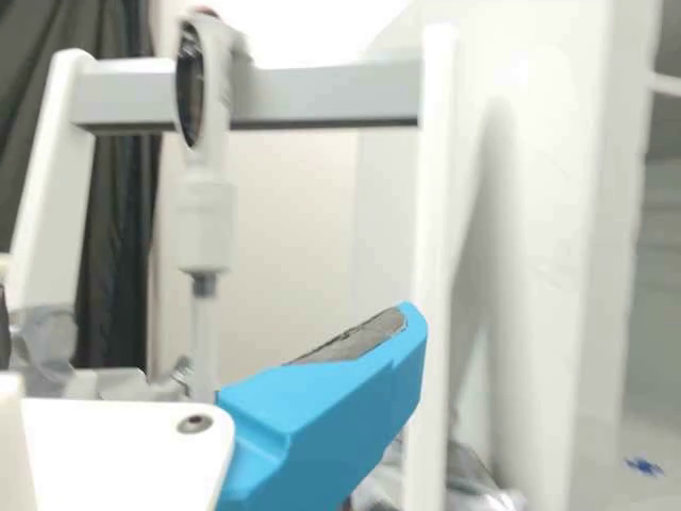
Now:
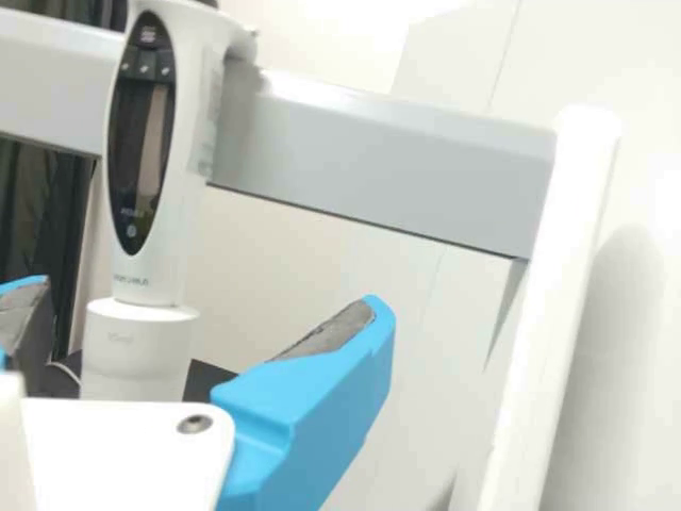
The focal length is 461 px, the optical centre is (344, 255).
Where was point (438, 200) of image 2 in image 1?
[363, 97]
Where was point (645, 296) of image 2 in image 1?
[510, 131]
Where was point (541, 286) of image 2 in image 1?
[429, 126]
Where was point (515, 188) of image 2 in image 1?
[405, 79]
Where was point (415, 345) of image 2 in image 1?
[405, 251]
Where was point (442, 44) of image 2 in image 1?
[384, 45]
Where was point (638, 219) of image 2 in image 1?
[498, 89]
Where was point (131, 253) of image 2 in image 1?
[193, 152]
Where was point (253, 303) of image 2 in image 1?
[302, 332]
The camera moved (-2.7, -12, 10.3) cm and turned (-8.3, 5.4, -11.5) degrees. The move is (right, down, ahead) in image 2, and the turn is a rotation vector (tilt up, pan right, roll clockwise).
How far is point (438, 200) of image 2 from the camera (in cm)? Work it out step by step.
In image 1: (363, 97)
Lens distortion: small
Corrected for the turn = (363, 97) rotated by (8.3, -5.4, 11.5) degrees = (360, 22)
Shift in y = 22 - 200 = -178 px
Pixels from centre = 22 - 255 = -233 px
Depth = (focal length * move down - pixels from centre * move ahead) / shift = (461 * (-12) - (-233) * 10.3) / (-178) = (-5532 - (-2399.9)) / (-178) = -3132.1 / (-178) = 17.6 cm
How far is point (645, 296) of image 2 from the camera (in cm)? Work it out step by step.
In image 1: (510, 131)
Lens distortion: small
Corrected for the turn = (510, 131) rotated by (8.3, -5.4, 11.5) degrees = (497, 94)
Shift in y = 94 - 296 = -202 px
Pixels from centre = 94 - 255 = -161 px
Depth = (focal length * move down - pixels from centre * move ahead) / shift = (461 * (-12) - (-161) * 10.3) / (-202) = (-5532 - (-1658.3)) / (-202) = -3873.7 / (-202) = 19.2 cm
